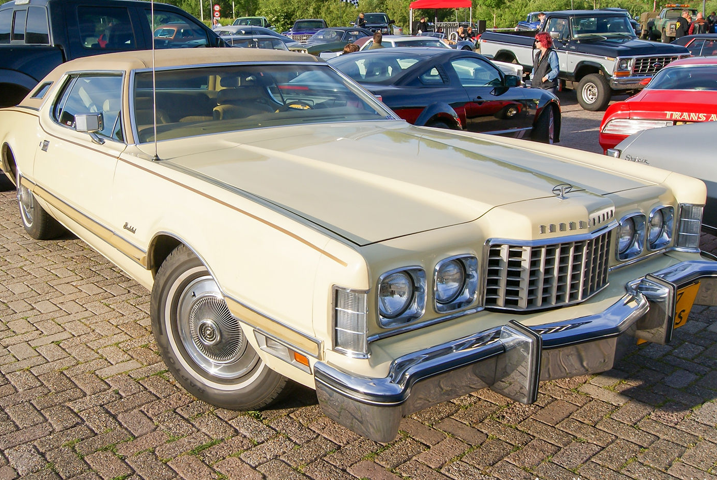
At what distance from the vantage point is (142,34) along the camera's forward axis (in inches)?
311

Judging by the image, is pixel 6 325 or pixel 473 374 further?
pixel 6 325

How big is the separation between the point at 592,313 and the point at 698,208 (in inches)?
41.5

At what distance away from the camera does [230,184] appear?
2.94m

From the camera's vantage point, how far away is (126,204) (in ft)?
11.0

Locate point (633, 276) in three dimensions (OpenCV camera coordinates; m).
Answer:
(1.24, 0.16, 3.03)

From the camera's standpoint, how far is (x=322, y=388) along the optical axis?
2.29 metres

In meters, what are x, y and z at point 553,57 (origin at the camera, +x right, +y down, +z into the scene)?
(3.13, -2.93, 10.85)

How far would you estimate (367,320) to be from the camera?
225cm

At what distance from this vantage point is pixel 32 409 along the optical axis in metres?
3.04

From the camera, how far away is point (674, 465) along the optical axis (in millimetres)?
2652

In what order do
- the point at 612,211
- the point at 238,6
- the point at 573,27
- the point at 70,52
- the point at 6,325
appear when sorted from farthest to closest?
the point at 238,6 → the point at 573,27 → the point at 70,52 → the point at 6,325 → the point at 612,211

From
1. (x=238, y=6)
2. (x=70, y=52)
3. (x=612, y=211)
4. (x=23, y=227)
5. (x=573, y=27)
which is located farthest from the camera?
(x=238, y=6)

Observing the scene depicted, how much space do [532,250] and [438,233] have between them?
39cm

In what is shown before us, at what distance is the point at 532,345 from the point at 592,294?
0.60 metres

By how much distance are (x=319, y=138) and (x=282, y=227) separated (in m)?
1.41

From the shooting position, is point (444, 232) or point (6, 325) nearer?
point (444, 232)

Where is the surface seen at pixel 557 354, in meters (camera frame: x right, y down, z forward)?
(0.74, 0.43, 2.52)

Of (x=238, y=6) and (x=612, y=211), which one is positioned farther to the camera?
(x=238, y=6)

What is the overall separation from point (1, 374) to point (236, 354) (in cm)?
134

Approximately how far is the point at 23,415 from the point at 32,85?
5.13m

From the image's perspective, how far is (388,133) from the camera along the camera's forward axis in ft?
13.1

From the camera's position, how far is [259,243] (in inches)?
98.3
